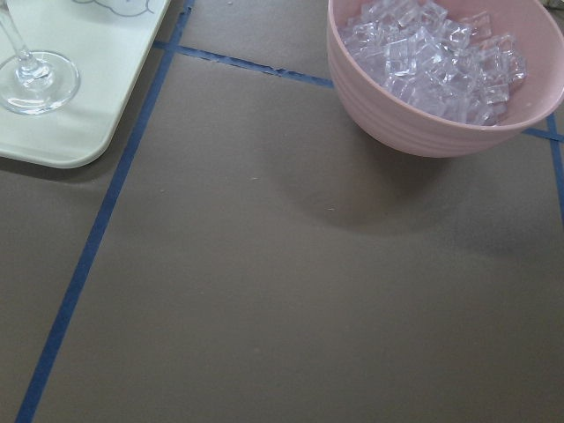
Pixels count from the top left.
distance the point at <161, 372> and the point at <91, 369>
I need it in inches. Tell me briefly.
I get 1.8 in.
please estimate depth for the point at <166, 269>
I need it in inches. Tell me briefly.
Looks like 12.1 in.
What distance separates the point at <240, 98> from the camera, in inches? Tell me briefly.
It's roughly 15.2 in from the lens.
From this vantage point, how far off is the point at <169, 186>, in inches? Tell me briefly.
That's 13.3 in.
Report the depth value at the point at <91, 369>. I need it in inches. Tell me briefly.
10.7 in, roughly.
